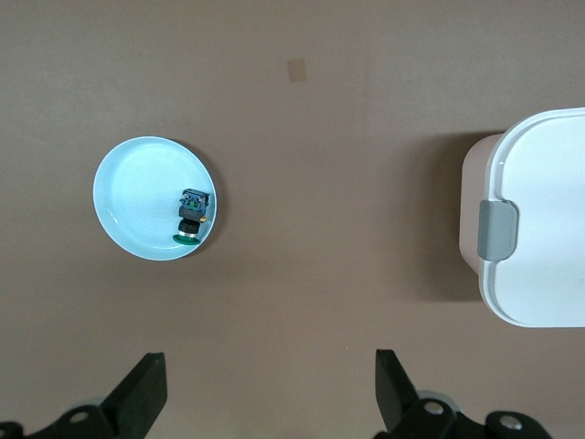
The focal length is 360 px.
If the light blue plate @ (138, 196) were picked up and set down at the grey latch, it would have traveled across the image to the right.
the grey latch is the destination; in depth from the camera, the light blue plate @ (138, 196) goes closer
